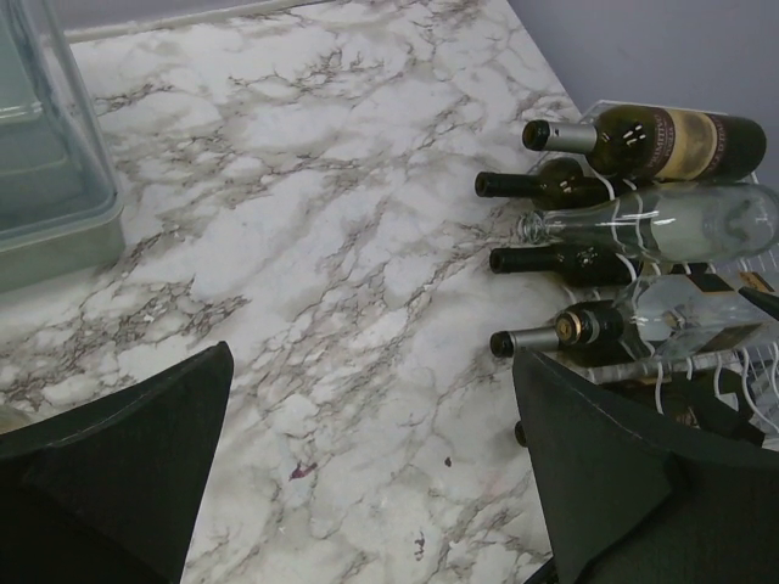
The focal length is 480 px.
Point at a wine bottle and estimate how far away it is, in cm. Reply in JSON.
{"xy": [631, 140], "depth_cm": 47.0}
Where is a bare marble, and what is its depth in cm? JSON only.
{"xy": [301, 149], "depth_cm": 53.8}
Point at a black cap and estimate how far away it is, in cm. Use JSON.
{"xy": [537, 133], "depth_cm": 44.9}
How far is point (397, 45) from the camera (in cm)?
63.1
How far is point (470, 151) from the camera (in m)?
0.62
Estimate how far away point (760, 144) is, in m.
0.52
